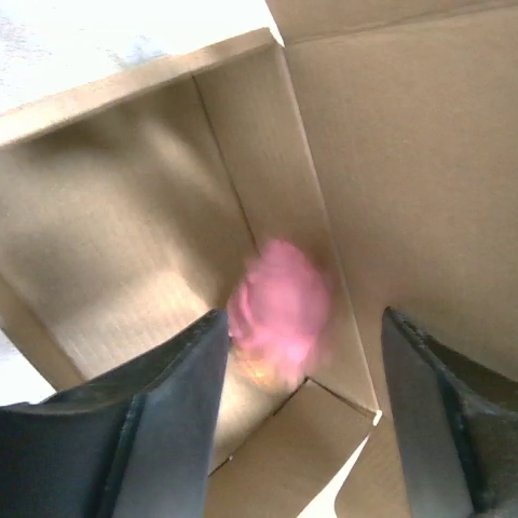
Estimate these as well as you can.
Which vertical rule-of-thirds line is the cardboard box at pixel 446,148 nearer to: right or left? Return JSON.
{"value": "right"}
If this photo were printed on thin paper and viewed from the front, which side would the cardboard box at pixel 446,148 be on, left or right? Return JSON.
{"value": "right"}
